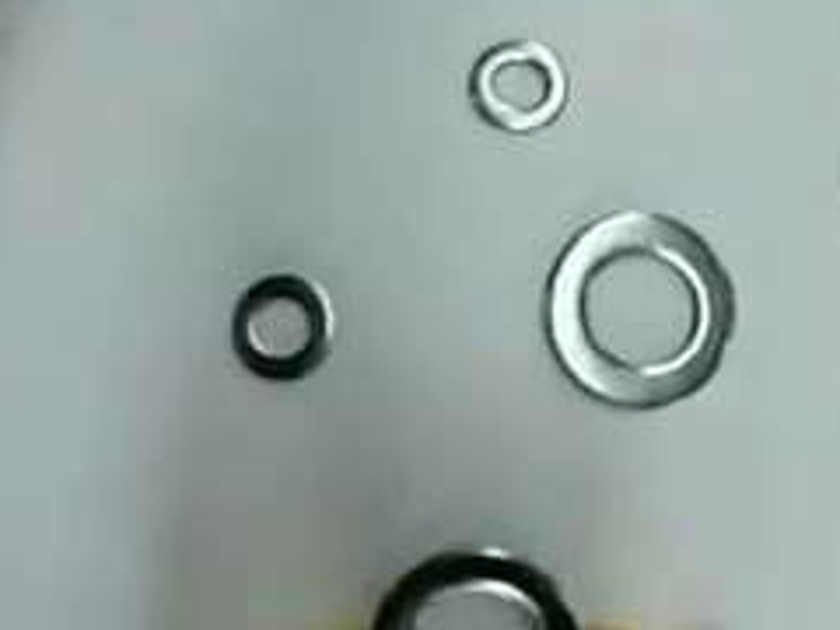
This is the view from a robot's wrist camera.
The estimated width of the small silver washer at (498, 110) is 2 cm.
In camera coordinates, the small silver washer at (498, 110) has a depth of 14 cm.
